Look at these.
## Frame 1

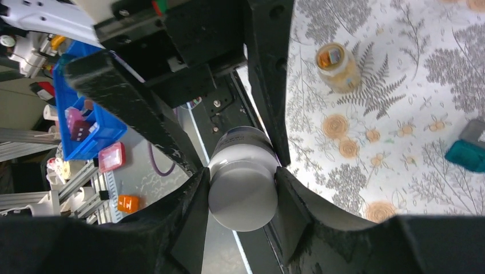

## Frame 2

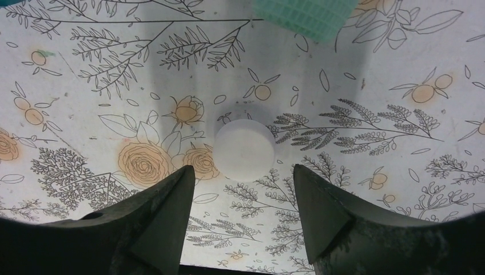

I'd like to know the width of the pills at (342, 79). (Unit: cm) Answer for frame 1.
5.0 cm.
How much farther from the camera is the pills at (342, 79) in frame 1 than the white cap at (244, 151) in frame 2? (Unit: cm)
18.9 cm.
